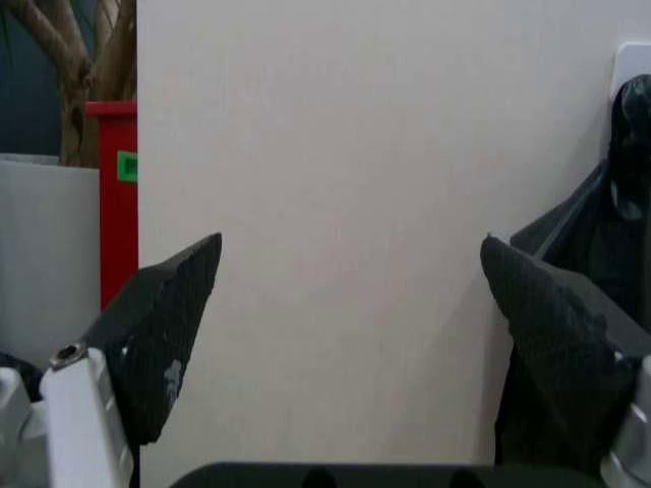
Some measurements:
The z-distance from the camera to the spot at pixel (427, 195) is 41 centimetres.
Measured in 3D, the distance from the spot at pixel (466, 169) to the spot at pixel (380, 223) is 11 centimetres.
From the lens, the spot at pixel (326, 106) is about 41 centimetres away.
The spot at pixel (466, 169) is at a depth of 40 centimetres.
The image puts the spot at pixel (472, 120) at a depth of 40 centimetres.
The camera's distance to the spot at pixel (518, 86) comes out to 39 centimetres.
